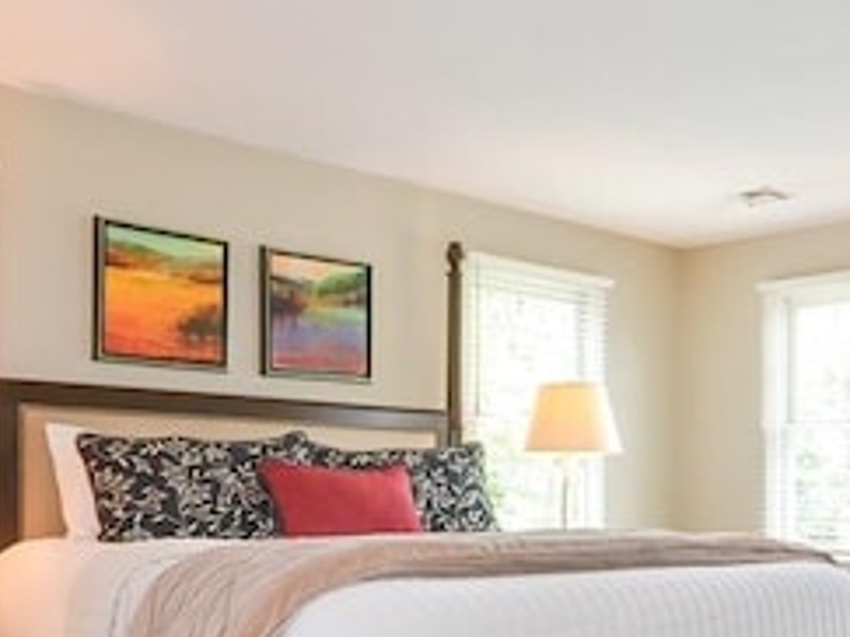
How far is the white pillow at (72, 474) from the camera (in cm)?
360.7
